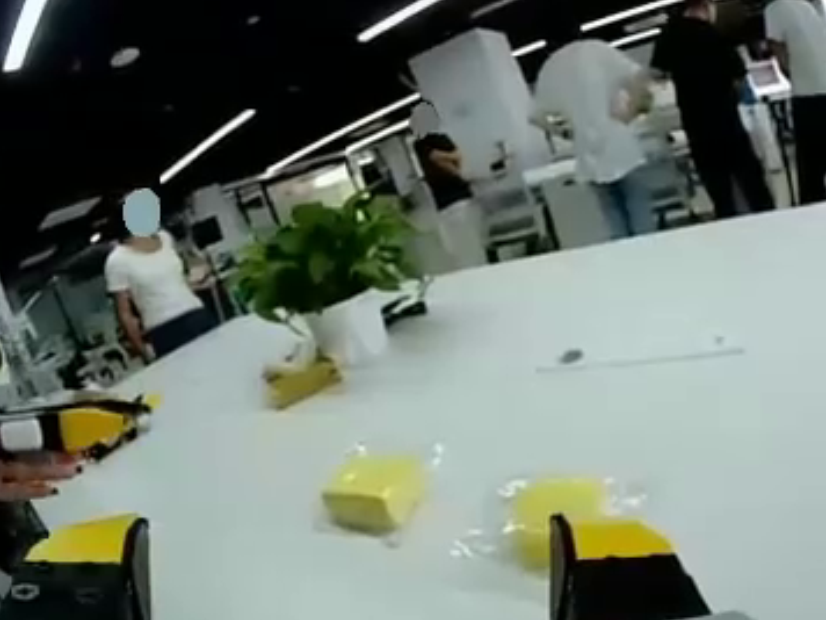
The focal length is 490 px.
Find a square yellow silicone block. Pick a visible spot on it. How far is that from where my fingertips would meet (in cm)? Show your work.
Where the fingertips would meet: pixel (390, 506), depth ≈ 12.8 cm
Square yellow silicone block: pixel (374, 491), depth ≈ 44.6 cm
Forward = object depth - fingertip depth = 44.6 - 12.8 = 31.8 cm
Right of the fingertips ≈ 1.3 cm
Down from the fingertips ≈ 12.1 cm
Total distance = sqrt(forward^2 + right^2 + down^2) = sqrt(31.8^2 + 1.3^2 + 12.1^2) = 34.0 cm
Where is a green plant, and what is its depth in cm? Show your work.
Pixel: (328, 256)
Opposite edges: (237, 281), (408, 228)
Apparent size = sqrt((408 - 237)^2 + (281 - 228)^2) = 179 px
Actual size ≈ 35.0 cm
Depth = focal length * actual size / apparent size = 490 * 35.0 / 179 = 95.8 cm
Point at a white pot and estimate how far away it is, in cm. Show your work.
Pixel: (349, 333)
Opposite edges: (319, 344), (382, 320)
Apparent size = sqrt((382 - 319)^2 + (344 - 320)^2) = 67 px
Actual size ≈ 13.3 cm
Depth = focal length * actual size / apparent size = 490 * 13.3 / 67 = 97.3 cm
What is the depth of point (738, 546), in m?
0.232
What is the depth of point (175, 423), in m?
1.023
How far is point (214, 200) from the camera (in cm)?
561.4
